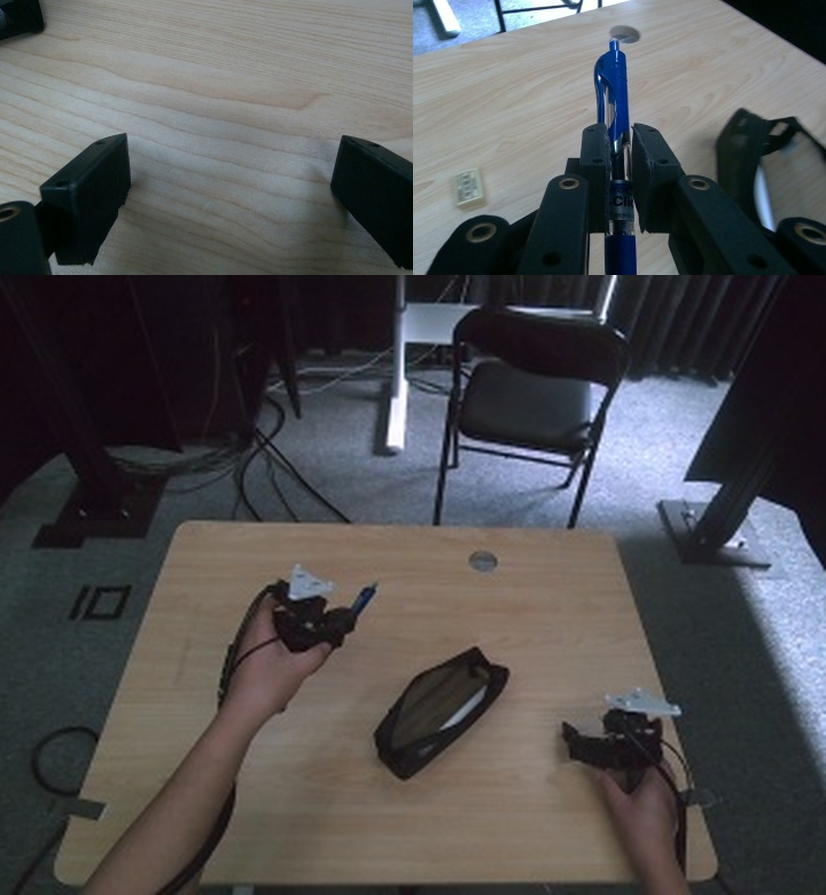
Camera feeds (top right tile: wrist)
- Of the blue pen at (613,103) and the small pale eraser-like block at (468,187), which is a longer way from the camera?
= small pale eraser-like block
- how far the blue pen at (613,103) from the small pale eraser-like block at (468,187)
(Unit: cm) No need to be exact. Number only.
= 17
